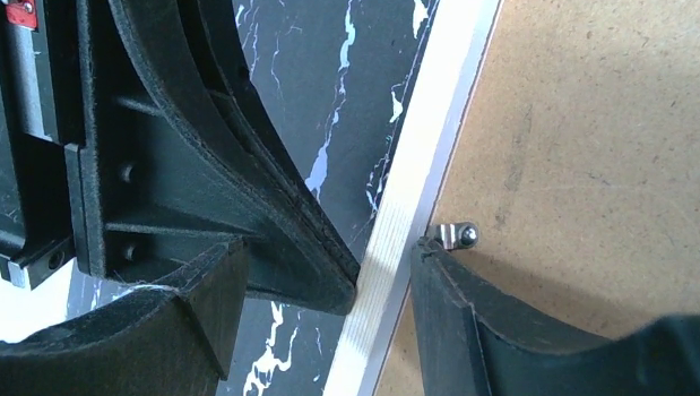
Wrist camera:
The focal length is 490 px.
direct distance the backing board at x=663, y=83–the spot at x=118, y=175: 138 millimeters
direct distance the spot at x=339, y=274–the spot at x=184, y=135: 65 millimeters
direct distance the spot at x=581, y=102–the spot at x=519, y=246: 40 millimeters
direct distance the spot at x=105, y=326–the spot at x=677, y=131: 118 millimeters
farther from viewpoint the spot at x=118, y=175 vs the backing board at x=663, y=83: The spot at x=118, y=175
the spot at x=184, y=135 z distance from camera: 125 millimeters
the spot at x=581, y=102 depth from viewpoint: 120 millimeters
